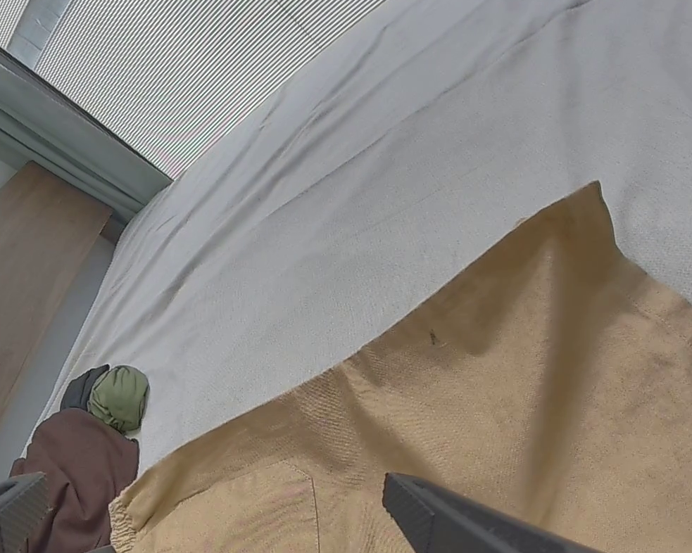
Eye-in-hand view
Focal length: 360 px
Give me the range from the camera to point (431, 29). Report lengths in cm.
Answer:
57.7cm.
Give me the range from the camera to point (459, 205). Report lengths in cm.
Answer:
32.6cm.
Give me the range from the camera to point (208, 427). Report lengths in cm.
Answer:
34.0cm.
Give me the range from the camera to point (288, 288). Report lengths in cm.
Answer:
40.1cm.
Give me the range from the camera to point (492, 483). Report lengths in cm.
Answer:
17.7cm.
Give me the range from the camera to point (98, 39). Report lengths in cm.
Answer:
88.0cm.
